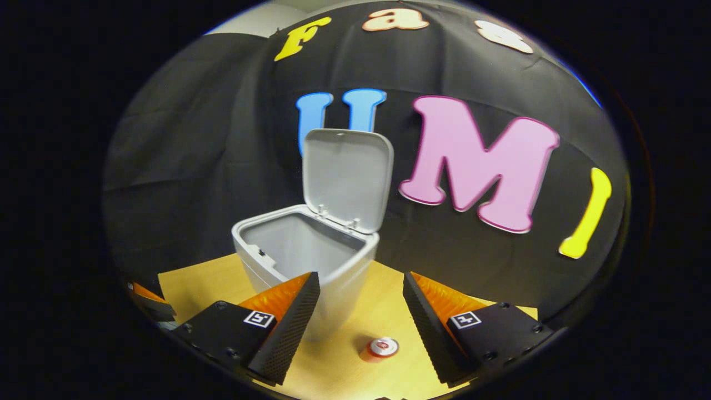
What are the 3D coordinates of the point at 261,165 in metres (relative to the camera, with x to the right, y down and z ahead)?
(-0.441, -0.205, 0.704)

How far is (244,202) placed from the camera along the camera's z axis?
794 mm

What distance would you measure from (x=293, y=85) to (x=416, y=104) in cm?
53.7

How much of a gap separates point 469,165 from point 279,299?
1.308 ft

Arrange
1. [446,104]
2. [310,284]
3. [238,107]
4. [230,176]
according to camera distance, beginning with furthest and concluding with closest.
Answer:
[230,176] → [238,107] → [446,104] → [310,284]

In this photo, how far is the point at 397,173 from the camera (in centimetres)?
43.5

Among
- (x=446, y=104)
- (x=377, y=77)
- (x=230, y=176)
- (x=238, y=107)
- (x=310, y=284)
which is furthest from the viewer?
(x=230, y=176)

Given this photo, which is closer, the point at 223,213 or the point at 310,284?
the point at 310,284

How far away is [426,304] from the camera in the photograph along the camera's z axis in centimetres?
8.8

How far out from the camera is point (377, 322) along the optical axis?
0.375 metres

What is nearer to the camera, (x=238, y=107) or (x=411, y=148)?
(x=411, y=148)

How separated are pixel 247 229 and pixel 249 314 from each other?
0.251 metres

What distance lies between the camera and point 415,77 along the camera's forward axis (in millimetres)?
298

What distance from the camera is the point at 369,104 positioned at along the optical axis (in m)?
0.399

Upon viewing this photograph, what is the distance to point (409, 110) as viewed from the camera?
1.156 feet

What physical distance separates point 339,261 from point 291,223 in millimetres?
139

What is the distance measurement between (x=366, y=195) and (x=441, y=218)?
222 millimetres

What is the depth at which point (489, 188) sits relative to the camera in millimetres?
302

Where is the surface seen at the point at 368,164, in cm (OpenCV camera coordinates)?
(1.8, -7.4, 27.6)

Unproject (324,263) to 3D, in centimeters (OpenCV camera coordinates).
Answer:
(-7.7, 15.3, 38.7)

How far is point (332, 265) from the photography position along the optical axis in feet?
1.233

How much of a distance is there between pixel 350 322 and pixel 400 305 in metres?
0.159
